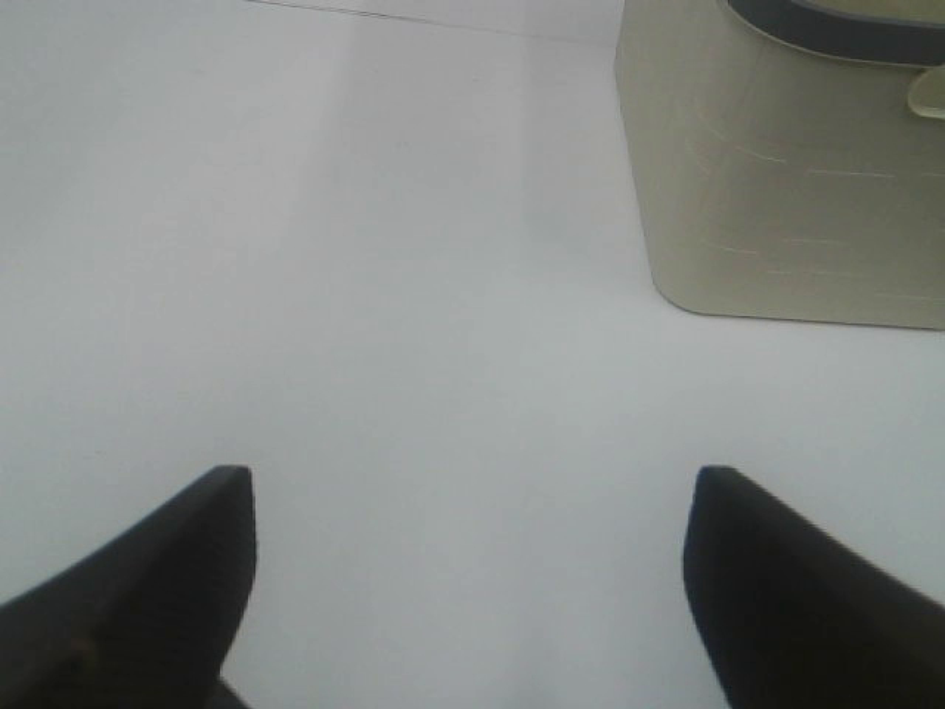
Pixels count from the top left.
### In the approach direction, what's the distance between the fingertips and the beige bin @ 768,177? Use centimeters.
That'd be 25.4 cm.

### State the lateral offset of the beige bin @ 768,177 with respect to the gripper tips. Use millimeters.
Something like 147 mm to the right.

